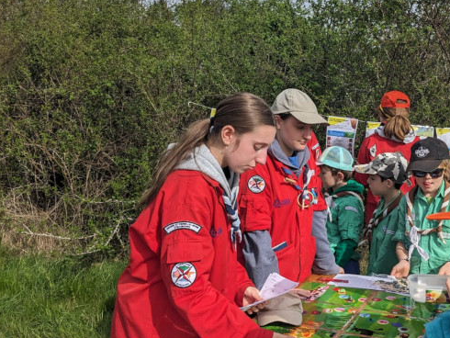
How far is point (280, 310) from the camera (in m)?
2.242
